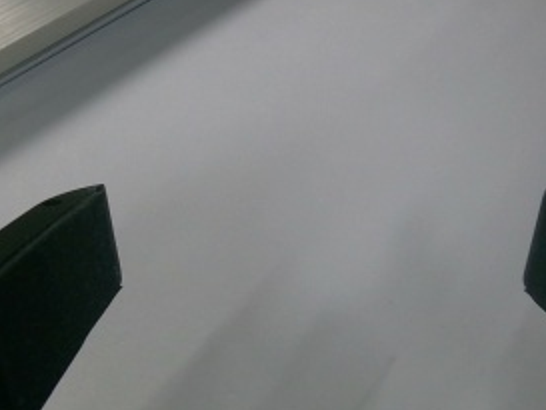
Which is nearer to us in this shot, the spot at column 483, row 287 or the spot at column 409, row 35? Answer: The spot at column 483, row 287.
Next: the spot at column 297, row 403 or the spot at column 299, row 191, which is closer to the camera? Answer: The spot at column 297, row 403.
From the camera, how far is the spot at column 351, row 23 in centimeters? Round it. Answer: 22 cm.
